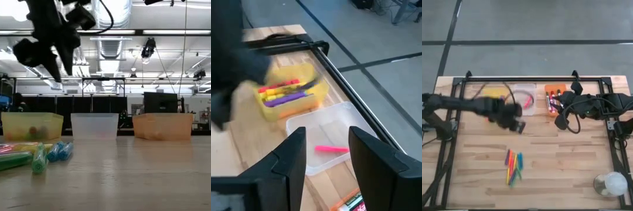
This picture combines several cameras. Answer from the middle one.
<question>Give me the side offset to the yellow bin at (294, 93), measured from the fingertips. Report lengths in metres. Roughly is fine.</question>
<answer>Left 0.07 m</answer>
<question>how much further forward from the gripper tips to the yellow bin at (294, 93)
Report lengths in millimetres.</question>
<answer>420 mm</answer>
